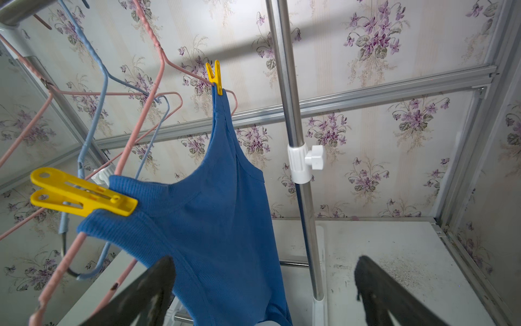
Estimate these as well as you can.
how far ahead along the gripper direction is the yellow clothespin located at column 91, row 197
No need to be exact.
Approximately 0.03 m

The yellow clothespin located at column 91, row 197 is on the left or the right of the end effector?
Left

